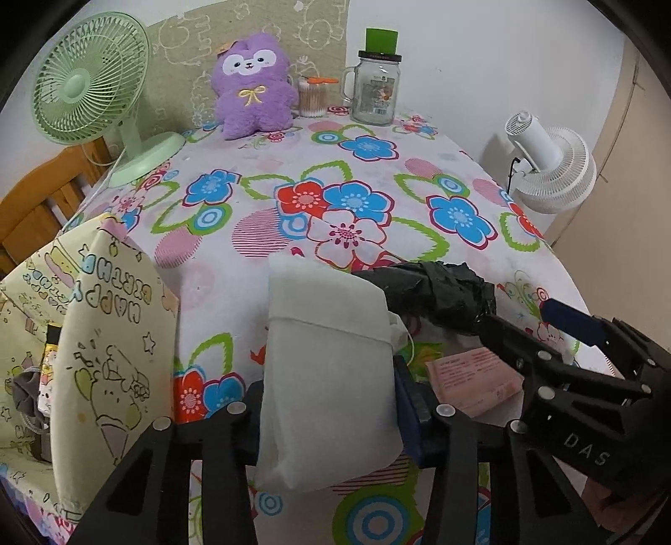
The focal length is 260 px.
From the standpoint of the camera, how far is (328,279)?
0.343 feet

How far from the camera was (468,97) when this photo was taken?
0.456 m

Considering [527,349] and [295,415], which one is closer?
[295,415]

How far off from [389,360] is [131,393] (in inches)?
4.94

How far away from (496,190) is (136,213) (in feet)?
1.594

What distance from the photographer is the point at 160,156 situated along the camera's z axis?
0.314 meters

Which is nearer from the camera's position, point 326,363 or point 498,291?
point 326,363

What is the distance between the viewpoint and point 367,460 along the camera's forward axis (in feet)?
0.275

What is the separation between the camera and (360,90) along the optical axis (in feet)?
1.100

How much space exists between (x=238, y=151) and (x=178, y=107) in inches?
10.35

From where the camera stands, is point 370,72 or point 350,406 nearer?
point 350,406

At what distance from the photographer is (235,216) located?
9.19 inches

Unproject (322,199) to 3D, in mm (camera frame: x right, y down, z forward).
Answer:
(-16, -94, 248)

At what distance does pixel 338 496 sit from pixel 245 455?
8.7 centimetres

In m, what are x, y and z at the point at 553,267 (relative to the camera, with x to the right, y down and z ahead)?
(0.244, -0.029, 0.217)

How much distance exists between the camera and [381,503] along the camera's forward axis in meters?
0.110

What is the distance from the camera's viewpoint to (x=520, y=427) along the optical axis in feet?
0.203
